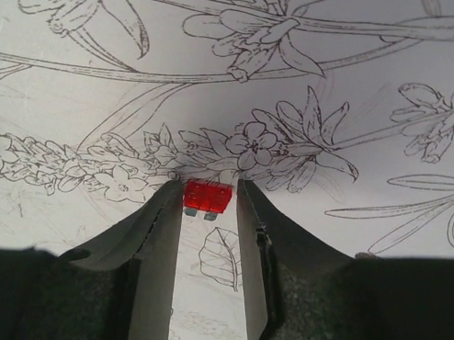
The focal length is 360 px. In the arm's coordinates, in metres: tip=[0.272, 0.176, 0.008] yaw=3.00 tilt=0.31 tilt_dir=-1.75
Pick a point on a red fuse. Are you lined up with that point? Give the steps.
Red fuse: pixel (206, 196)
Going straight down, the gripper lands at: (200, 189)
Offset right in the image ~ 0.002 m
Offset up in the image ~ -0.003 m
Image right, in the arm's axes = (cos(yaw), sin(yaw)) = (cos(3.00), sin(3.00)) = (-0.990, 0.141)
Image up, in the arm's axes = (-sin(yaw), cos(yaw)) = (-0.141, -0.990)
Move = offset right * image right + offset up * image up = 0.002 * (-0.990, 0.141) + (-0.003) * (-0.141, -0.990) = (-0.002, 0.003) m
New position = tip + move = (0.272, 0.176) + (-0.002, 0.003) = (0.270, 0.179) m
Distance to move = sqrt((-0.002)**2 + 0.003**2) = 0.004 m
Lined up (within 0.02 m)? 0.004 < 0.02, so yes
